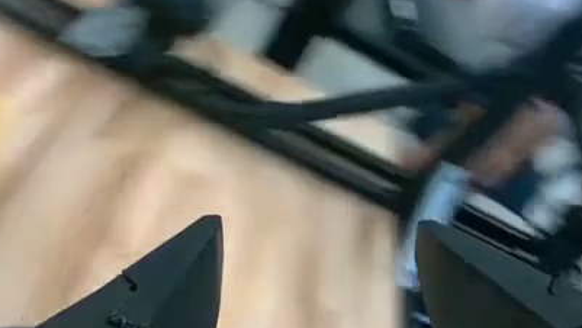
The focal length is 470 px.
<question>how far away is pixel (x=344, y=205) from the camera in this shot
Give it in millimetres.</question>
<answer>Its depth is about 548 mm.</answer>
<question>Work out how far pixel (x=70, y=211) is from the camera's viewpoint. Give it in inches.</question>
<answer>The depth is 15.2 in.</answer>
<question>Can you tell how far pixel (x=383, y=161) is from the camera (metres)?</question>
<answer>Depth: 0.599 m.</answer>
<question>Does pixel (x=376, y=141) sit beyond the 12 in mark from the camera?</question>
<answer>yes</answer>
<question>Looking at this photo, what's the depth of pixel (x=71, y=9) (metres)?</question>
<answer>I'd say 0.517 m.</answer>
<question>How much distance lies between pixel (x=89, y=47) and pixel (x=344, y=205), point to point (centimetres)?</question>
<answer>Estimated: 33.1 cm.</answer>
